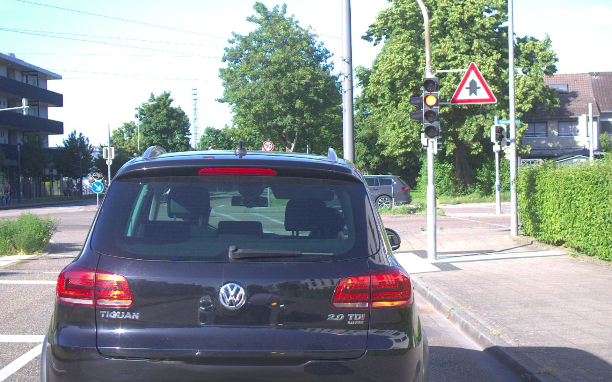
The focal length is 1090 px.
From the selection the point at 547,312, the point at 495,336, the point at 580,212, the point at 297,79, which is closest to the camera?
the point at 495,336

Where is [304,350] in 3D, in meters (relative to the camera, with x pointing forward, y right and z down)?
(4.70, 0.00, 0.70)

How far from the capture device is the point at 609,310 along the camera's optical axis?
11.5 m

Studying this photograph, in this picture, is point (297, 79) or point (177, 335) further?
point (297, 79)

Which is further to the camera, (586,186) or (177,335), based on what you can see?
(586,186)

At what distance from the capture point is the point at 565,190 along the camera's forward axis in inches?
783

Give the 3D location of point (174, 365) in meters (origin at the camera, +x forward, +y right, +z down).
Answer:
(4.63, -0.55, 0.75)

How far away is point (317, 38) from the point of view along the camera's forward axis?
66.6m

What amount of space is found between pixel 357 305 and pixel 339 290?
0.15 m

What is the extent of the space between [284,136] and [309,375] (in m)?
64.2

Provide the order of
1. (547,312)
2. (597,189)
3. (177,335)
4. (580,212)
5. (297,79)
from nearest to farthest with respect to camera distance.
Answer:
(177,335), (547,312), (597,189), (580,212), (297,79)

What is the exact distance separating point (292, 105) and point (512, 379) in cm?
5907

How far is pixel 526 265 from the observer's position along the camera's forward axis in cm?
1778

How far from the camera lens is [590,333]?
390 inches

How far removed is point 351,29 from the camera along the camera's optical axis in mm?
51549

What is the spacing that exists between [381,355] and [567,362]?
4234 mm

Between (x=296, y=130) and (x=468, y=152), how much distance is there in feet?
65.4

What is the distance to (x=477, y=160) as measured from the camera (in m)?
52.4

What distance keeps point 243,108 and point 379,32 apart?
16.7 m

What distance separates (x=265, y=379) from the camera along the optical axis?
4.75 meters

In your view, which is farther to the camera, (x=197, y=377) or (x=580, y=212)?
(x=580, y=212)

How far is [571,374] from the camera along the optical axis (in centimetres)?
804

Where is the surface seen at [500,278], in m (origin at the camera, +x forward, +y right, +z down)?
(15.40, 2.78, 1.28)
